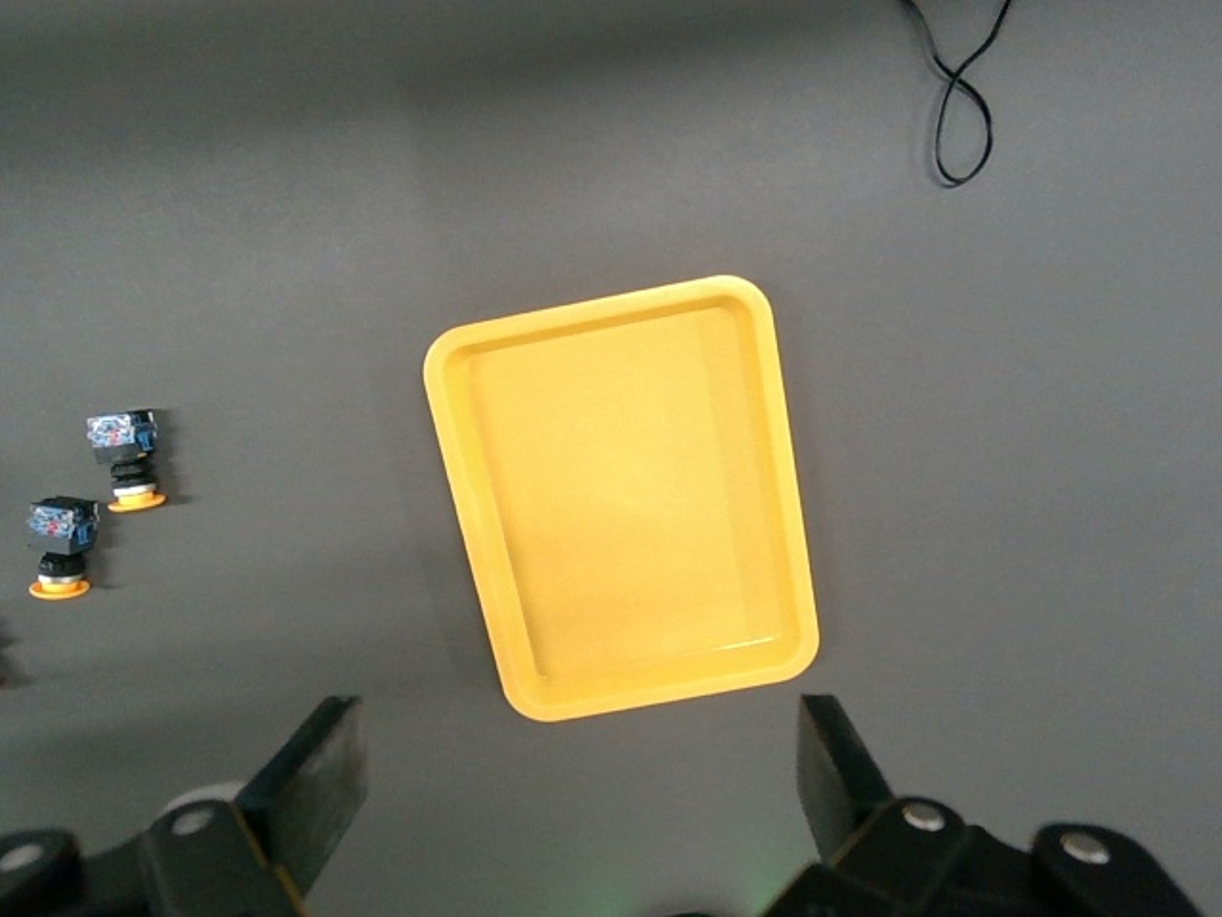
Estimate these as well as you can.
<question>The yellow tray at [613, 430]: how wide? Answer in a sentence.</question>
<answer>I'd estimate 26.4 centimetres.</answer>
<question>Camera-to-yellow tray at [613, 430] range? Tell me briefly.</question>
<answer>59.2 centimetres.</answer>
